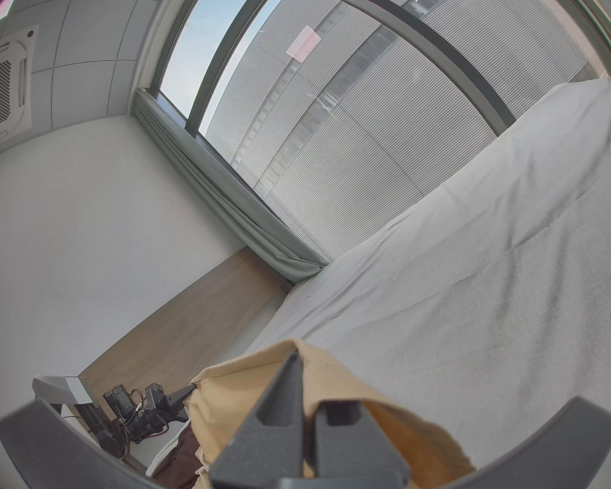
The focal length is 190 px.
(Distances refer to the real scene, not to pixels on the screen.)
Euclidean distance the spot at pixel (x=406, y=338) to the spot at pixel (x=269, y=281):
1.17 metres.
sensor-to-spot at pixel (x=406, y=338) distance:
0.28 metres.
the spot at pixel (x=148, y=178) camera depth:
1.24 metres.
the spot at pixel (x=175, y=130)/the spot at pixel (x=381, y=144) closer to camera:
The spot at pixel (x=381, y=144).
